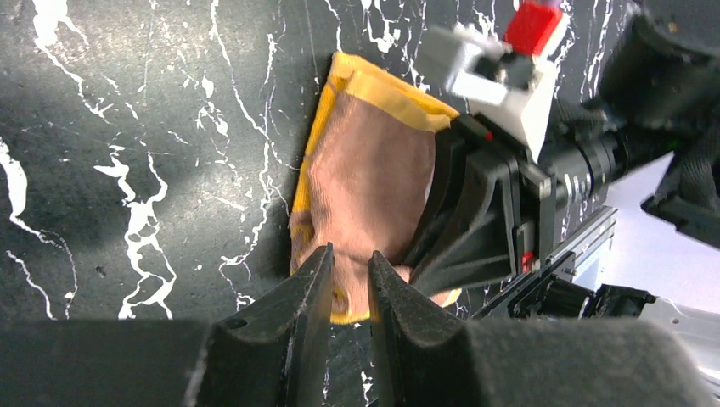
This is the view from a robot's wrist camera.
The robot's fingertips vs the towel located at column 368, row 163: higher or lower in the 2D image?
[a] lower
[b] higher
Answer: [a] lower
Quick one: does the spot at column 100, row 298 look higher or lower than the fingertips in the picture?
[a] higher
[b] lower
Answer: [b] lower
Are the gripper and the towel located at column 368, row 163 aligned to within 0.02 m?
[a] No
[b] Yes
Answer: [a] No
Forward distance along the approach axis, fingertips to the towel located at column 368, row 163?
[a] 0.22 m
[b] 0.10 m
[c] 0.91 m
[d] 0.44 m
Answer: [b] 0.10 m
